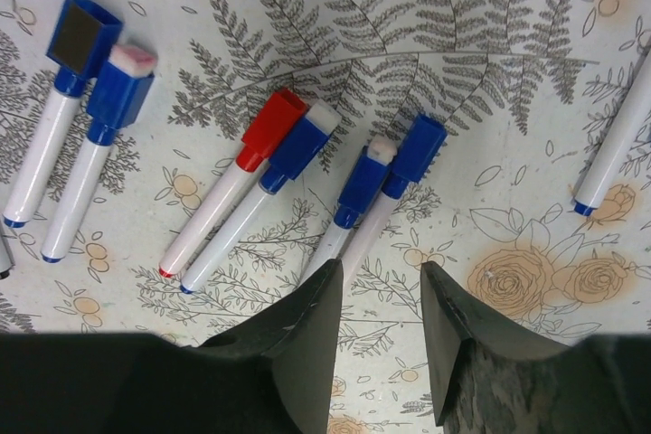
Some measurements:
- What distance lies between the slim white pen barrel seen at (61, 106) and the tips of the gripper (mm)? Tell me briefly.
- About 134 mm.
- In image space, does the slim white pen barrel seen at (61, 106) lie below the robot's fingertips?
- No.
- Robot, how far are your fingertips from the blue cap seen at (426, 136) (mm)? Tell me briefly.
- 53 mm away.
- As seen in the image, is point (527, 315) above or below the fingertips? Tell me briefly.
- Point (527, 315) appears below the fingertips in the image.
